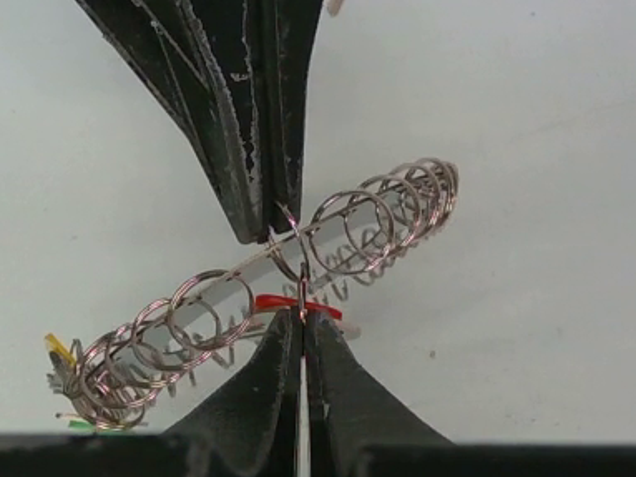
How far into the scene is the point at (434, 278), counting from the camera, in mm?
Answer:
405 millimetres
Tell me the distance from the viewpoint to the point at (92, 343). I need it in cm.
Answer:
33.8 centimetres
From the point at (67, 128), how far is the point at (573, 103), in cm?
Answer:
34.9 centimetres
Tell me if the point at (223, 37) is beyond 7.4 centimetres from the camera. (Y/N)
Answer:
Y
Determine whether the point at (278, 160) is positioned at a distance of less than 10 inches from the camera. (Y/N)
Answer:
Y
